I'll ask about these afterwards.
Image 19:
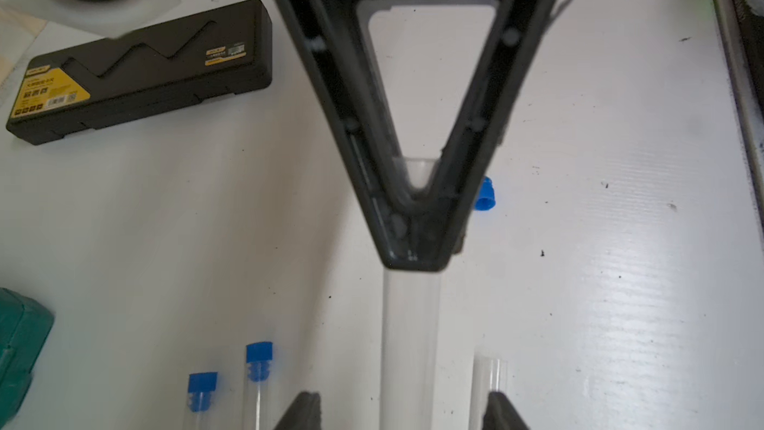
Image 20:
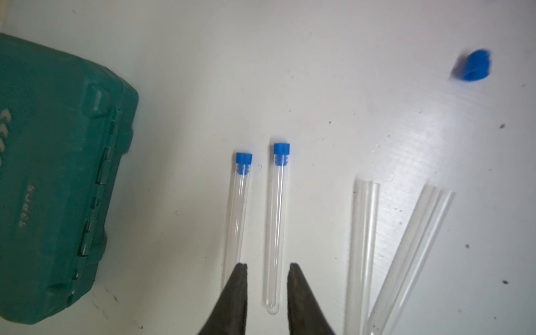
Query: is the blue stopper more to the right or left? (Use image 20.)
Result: right
